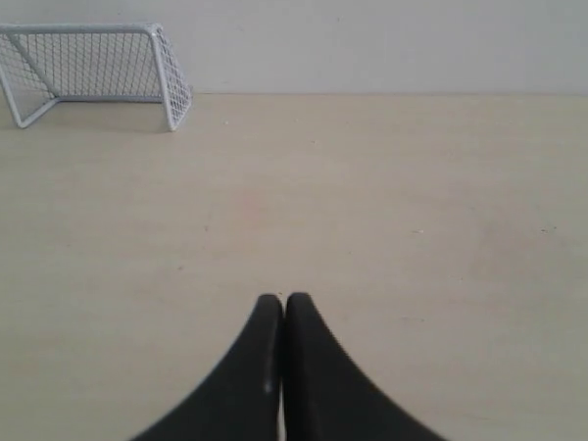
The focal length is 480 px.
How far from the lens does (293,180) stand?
486 mm

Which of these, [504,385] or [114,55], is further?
[114,55]

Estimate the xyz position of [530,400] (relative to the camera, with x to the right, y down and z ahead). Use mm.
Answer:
(138, 105, 291)

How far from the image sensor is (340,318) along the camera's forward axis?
343 mm

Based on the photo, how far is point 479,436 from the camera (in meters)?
0.275

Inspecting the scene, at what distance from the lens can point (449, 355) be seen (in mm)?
317

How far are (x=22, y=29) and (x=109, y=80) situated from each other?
4.99 inches

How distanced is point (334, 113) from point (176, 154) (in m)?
0.206

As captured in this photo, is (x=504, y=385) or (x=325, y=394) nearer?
(x=325, y=394)

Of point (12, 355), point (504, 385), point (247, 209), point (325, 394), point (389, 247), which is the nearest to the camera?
point (325, 394)

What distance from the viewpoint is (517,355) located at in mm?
317

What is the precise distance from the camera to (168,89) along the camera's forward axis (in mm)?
554

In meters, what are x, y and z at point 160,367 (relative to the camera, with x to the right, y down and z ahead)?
(-0.086, 0.094, 0.317)

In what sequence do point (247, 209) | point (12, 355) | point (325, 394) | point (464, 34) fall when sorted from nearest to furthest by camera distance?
1. point (325, 394)
2. point (12, 355)
3. point (247, 209)
4. point (464, 34)

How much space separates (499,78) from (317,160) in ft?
0.928

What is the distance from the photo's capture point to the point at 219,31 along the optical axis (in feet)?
2.021

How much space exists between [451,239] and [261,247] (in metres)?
0.159

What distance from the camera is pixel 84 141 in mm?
567

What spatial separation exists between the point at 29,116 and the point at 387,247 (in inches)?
19.51

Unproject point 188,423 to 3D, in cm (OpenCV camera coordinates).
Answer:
(-1.4, 2.7, 6.6)

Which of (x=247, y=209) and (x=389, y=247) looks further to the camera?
(x=247, y=209)

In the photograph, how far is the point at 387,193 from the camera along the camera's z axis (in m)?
0.464

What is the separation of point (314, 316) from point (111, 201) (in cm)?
40.7
